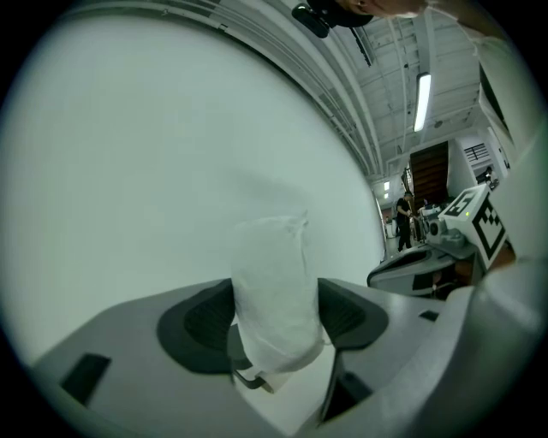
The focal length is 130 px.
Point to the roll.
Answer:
(276, 292)

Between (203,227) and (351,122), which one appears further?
(351,122)

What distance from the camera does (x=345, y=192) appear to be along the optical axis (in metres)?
0.922

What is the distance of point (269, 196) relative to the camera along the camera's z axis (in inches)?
13.10

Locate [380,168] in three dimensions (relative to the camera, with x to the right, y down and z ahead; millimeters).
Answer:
(2588, -1229, 2532)

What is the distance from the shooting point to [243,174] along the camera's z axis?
29.1 centimetres

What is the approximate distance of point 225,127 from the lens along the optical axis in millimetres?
283

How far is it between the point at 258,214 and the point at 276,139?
317 millimetres

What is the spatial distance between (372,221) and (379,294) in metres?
2.384

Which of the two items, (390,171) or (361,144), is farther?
(390,171)

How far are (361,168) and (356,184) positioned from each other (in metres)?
1.784

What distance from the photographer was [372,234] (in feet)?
5.109

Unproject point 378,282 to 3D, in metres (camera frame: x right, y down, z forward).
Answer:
(0.129, 0.081, 0.127)

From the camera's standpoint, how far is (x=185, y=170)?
199mm

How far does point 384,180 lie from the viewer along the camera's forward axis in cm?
362.3

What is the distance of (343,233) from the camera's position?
67.7cm

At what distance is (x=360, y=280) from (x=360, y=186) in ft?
4.578
